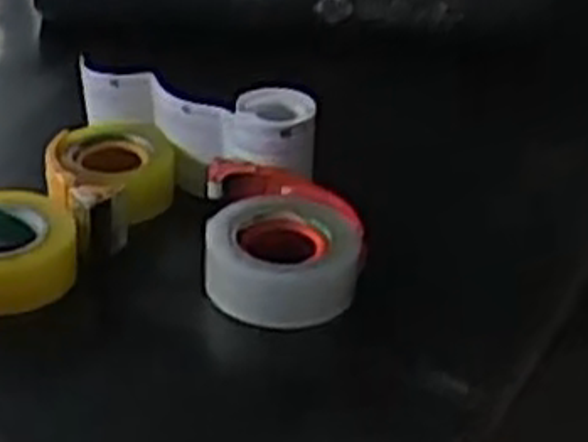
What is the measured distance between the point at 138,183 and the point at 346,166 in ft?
1.27

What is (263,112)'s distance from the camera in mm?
999

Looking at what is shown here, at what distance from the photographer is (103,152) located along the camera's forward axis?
1050mm

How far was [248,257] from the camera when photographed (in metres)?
0.94

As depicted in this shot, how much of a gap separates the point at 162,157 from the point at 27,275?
0.620ft

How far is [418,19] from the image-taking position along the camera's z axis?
1309mm

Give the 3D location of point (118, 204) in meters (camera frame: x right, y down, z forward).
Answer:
(-0.145, -0.014, 0.993)

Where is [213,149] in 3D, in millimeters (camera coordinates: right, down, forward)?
(-69, -60, 1020)

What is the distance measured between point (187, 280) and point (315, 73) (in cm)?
38.6

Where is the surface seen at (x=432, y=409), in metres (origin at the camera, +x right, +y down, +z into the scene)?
(0.092, 0.130, 0.860)

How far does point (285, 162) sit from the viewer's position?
39.56 inches

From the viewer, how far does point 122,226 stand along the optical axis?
100.2cm

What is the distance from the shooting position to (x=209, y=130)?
1011 millimetres

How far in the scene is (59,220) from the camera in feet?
3.17

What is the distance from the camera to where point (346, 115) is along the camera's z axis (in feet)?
4.33
